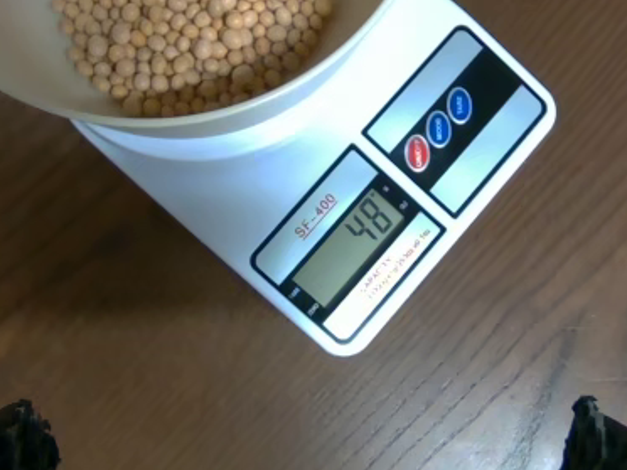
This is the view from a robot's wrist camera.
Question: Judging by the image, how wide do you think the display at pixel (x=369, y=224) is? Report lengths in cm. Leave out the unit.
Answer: 1.9

